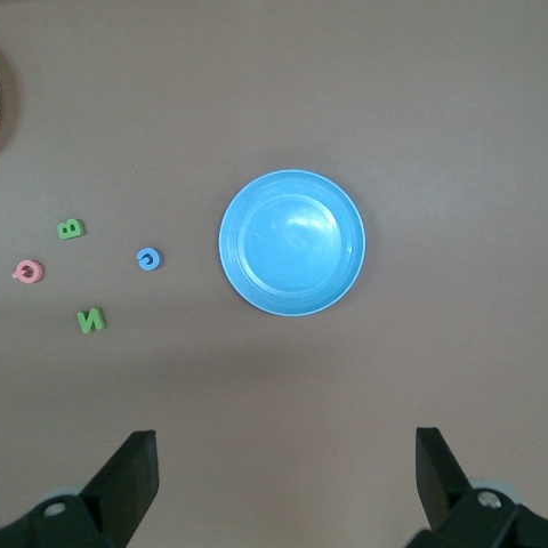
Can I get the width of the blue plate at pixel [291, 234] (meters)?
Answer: 0.20 meters.
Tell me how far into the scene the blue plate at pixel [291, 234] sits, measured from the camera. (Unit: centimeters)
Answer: 62 centimeters.
